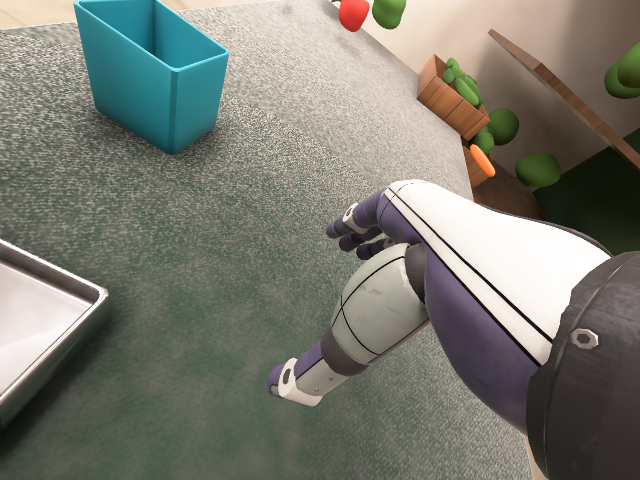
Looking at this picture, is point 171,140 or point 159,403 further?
point 171,140

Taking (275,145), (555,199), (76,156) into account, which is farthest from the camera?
(555,199)

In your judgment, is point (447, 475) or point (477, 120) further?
point (477, 120)

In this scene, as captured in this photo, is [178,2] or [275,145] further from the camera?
[178,2]

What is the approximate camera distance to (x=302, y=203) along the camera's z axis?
0.493 m

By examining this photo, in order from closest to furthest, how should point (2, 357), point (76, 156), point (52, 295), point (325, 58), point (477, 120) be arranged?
1. point (2, 357)
2. point (52, 295)
3. point (76, 156)
4. point (325, 58)
5. point (477, 120)

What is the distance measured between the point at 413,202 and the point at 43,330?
1.111 feet

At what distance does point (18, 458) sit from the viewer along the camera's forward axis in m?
0.194

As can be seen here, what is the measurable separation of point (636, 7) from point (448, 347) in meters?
2.841

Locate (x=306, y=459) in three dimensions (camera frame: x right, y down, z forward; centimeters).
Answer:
(-1.5, 24.7, 28.1)

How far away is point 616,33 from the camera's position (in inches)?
64.42

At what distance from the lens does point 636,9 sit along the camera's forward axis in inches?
60.98

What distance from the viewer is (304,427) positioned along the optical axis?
0.296 meters

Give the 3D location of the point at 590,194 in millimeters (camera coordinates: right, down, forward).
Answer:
(2098, -353, 1931)

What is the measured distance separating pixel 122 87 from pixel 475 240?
18.22 inches

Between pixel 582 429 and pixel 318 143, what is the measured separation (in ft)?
2.167

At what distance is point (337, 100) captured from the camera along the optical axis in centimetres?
83.0

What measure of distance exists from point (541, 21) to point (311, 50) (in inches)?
73.57

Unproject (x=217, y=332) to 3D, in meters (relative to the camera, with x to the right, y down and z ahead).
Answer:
(-0.125, 0.113, 0.304)

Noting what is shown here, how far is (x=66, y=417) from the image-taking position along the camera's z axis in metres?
0.215

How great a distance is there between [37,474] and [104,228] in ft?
0.754

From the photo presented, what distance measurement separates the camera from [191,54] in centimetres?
40.4

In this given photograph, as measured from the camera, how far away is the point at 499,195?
6.055 feet
